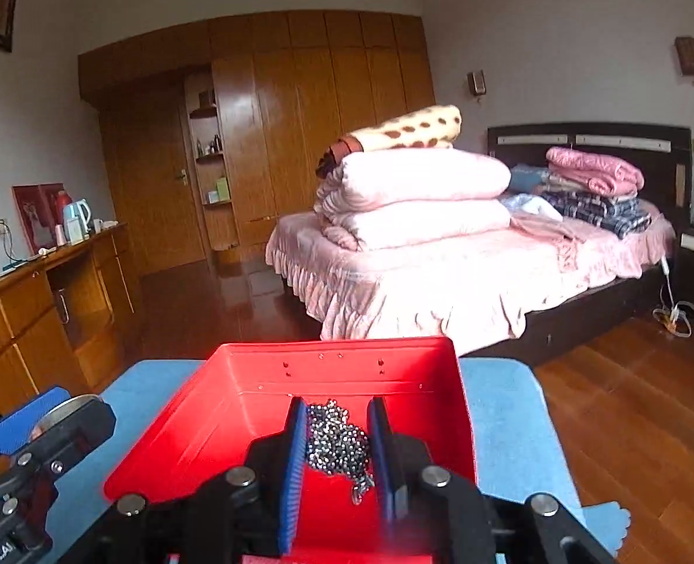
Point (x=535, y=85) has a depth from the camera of 229.7 centimeters.
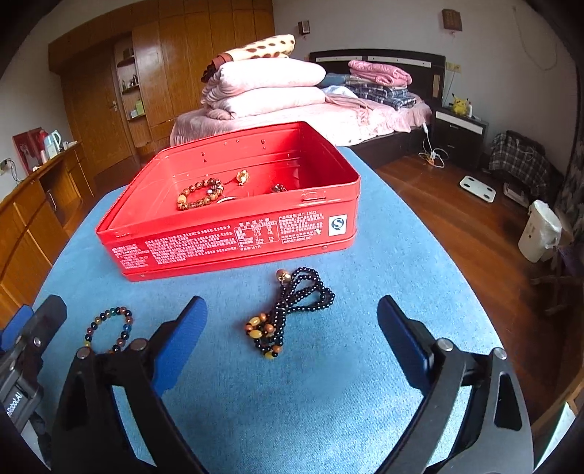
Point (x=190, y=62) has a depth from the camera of 222.7 centimeters.
